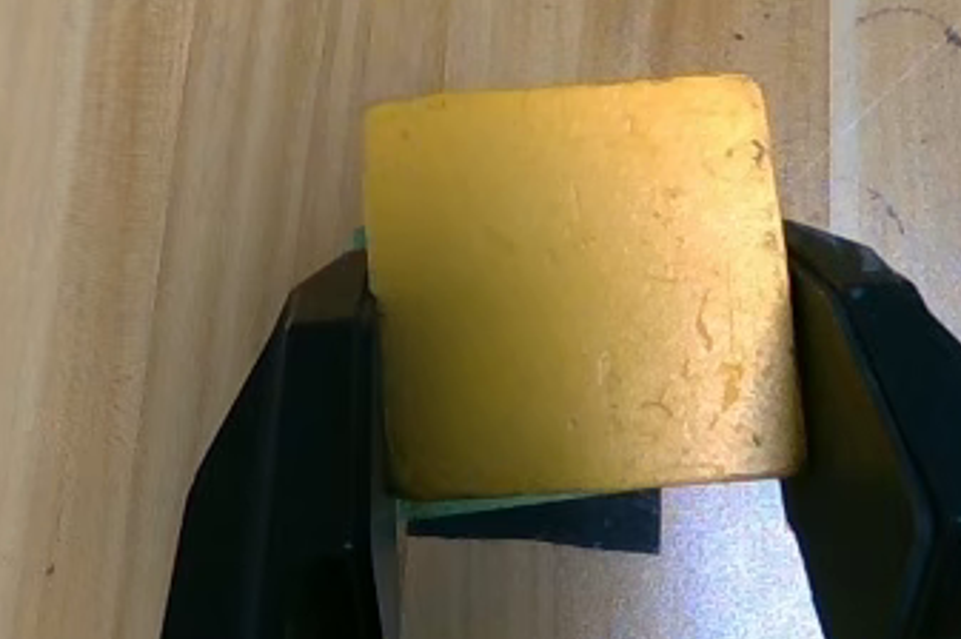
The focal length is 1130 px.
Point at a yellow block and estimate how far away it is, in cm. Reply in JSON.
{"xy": [577, 241], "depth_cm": 11.1}
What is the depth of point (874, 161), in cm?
22.7
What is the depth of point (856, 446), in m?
0.092
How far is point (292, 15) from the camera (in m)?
0.249
